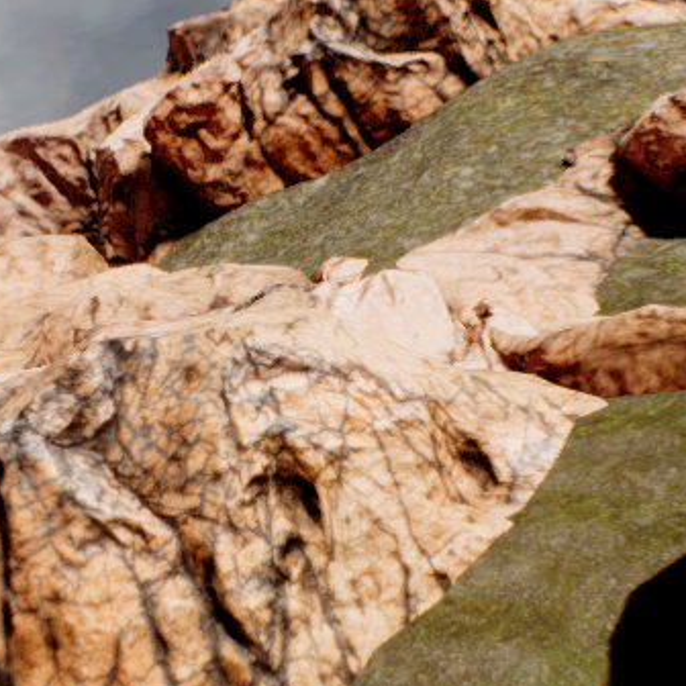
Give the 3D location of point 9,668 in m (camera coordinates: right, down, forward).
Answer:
(-6.08, 5.92, 11.14)

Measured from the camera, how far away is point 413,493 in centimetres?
1326

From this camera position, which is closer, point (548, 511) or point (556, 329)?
point (548, 511)

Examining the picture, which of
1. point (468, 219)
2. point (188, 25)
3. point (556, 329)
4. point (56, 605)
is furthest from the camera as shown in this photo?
point (188, 25)

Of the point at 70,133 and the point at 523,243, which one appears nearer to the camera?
the point at 523,243

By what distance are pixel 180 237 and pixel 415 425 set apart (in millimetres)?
48514

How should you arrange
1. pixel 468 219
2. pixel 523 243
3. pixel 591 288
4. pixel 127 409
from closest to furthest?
1. pixel 127 409
2. pixel 591 288
3. pixel 523 243
4. pixel 468 219

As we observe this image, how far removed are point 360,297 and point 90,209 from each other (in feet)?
198

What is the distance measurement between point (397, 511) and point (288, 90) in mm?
43818

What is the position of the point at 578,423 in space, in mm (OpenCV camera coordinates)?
(5463, 1902, 16187)

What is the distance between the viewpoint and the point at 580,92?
40.5m

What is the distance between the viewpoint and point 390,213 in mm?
35468

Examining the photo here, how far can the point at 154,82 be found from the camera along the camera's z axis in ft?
235

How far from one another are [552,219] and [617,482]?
14.7 meters

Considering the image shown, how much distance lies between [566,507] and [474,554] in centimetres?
204

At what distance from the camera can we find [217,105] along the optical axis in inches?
2060

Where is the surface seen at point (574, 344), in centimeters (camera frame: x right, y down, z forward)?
(588, 2, 1776)

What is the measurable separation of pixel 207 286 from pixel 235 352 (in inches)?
701

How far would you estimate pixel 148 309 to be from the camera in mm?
28224

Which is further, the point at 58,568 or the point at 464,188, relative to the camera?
the point at 464,188

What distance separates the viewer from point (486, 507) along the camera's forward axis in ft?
47.4

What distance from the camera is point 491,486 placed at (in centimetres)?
1501

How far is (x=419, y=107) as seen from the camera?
163 feet
